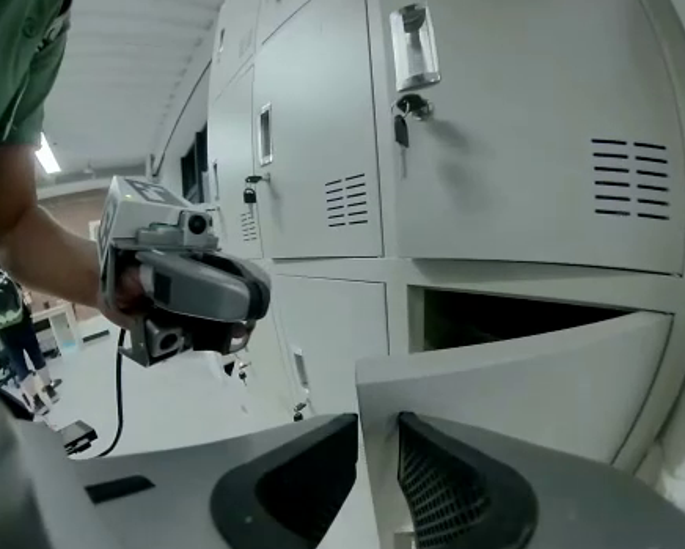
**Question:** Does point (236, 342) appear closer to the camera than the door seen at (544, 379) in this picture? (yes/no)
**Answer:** no

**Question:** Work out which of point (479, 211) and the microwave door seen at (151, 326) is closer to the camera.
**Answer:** No microwave door in view, so I can't say.

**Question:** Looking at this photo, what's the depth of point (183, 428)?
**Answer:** 1.194 m

